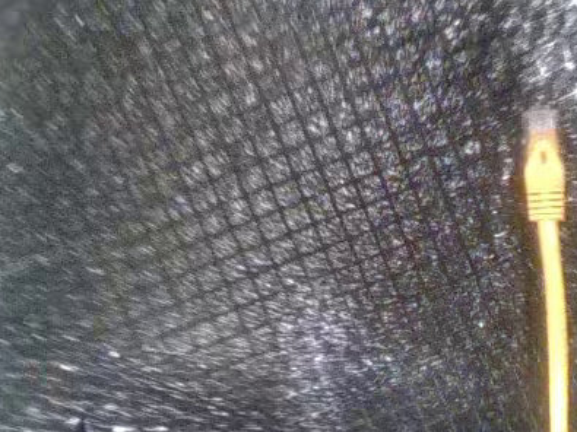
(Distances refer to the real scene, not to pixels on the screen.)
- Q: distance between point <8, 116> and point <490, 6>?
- 16.2 centimetres.
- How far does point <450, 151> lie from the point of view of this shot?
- 29.6 centimetres.
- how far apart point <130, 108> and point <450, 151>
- 10.7 centimetres.
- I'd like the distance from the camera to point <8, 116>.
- 30.4 centimetres.
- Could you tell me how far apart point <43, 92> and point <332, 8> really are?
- 9.9 centimetres.
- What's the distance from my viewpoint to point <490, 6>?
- 28.7 centimetres.
